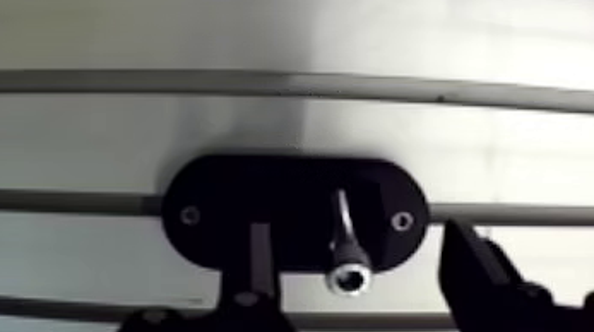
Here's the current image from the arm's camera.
Prompt: Say which is more distant from the camera: pixel (163, 257) or the bolt at pixel (343, 252).
(a) the bolt at pixel (343, 252)
(b) pixel (163, 257)
Response: b

Prompt: Are the camera and the black oval holder at pixel (225, 206) more than 20 inches apart?
(a) Yes
(b) No
Response: b

Prompt: Estimate the distance between the camera and pixel (550, 26).
(a) 10 inches
(b) 7 inches
Response: a

Prompt: Guess how far pixel (55, 249) is from the lens.
(a) 10 inches
(b) 22 inches
Response: a

Prompt: Depth estimate for pixel (170, 281), please.
(a) 30 inches
(b) 11 inches
(c) 50 inches
(d) 18 inches
Response: b

Prompt: In this picture, how far from the camera is pixel (132, 154)?
(a) 7 inches
(b) 10 inches
Response: b

Prompt: Compute the depth of pixel (558, 161) in camera coordinates.
(a) 45 inches
(b) 5 inches
(c) 22 inches
(d) 10 inches
Response: d

Prompt: Please tell me the depth of pixel (473, 171) as seen from the camera.
(a) 22 inches
(b) 10 inches
(c) 46 inches
Response: b

